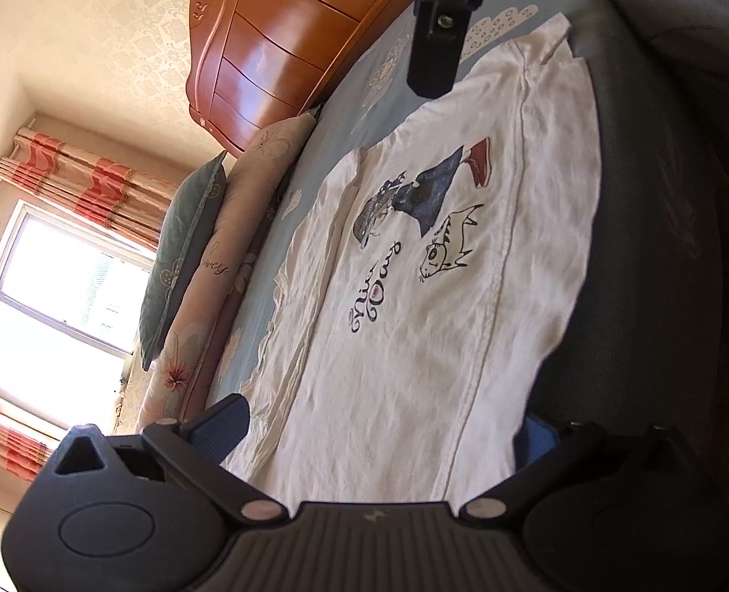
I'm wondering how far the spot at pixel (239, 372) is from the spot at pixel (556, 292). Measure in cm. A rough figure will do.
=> Measured point to point, the spot at pixel (556, 292) and the spot at pixel (239, 372) are 61 cm apart.
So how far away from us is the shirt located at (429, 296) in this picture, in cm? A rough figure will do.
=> The shirt located at (429, 296) lies at roughly 23 cm from the camera.
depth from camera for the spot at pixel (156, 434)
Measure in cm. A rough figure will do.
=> Along the camera's viewing axis, the spot at pixel (156, 434) is 8 cm out.
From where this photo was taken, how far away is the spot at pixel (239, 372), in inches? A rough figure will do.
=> The distance between the lens and the spot at pixel (239, 372) is 26 in.
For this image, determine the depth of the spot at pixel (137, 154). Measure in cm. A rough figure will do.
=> Measured from the camera, the spot at pixel (137, 154) is 229 cm away.
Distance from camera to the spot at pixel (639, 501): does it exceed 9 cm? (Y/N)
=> N
